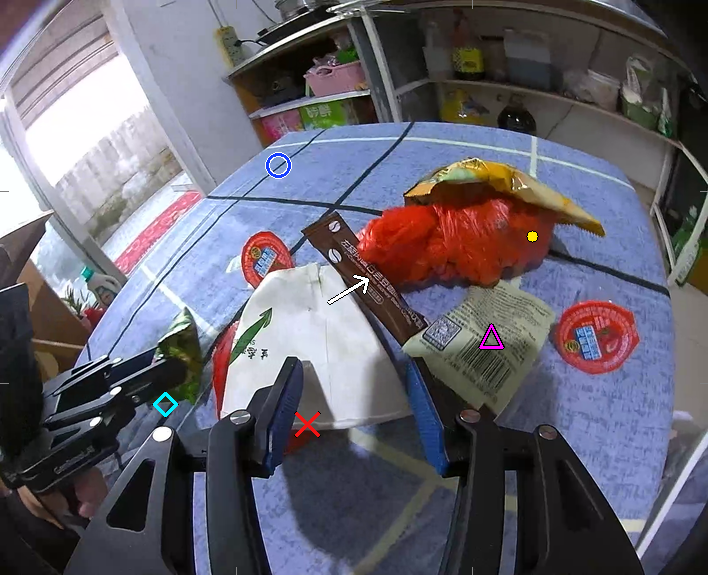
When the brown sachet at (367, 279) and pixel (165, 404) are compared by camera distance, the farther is pixel (165, 404).
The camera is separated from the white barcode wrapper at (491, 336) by 11.8cm.
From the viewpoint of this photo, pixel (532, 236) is 12.0cm away.
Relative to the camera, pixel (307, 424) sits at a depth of 11.3cm.
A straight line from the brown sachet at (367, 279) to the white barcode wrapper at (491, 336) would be 6.8cm long.
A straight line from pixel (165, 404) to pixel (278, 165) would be 34.6cm long.
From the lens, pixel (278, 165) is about 36.3cm away.
